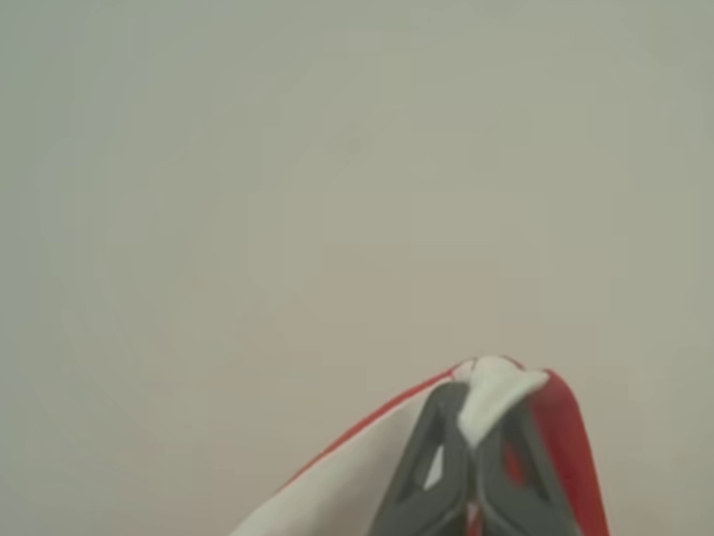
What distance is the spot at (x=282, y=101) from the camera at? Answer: 34.5 cm.
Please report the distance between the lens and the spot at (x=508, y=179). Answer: 30.5 cm.
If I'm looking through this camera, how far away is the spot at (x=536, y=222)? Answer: 30.2 cm.
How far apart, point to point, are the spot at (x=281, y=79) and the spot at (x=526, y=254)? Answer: 14.0 cm.
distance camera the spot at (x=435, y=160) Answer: 31.8 cm.
